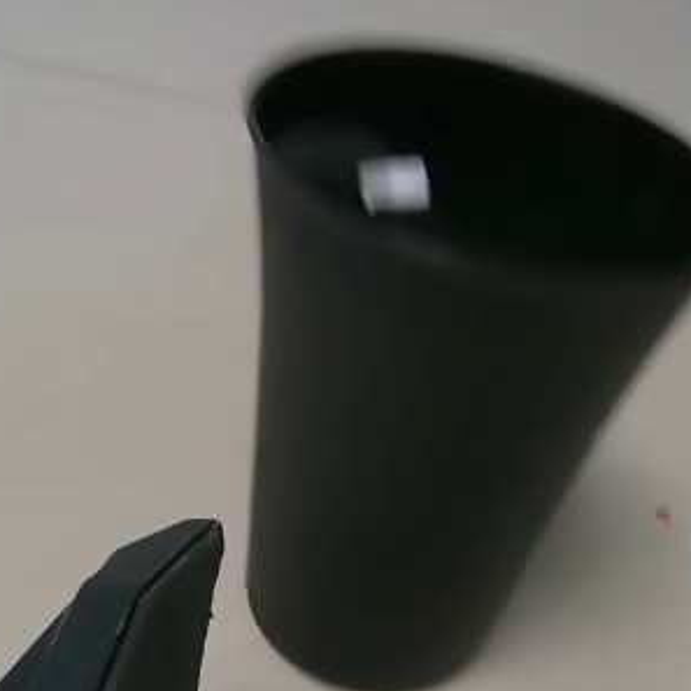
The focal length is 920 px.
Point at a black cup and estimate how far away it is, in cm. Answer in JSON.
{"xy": [447, 364], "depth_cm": 13.3}
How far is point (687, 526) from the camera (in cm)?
26.5
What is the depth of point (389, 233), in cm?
12.3
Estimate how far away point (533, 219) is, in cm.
18.6
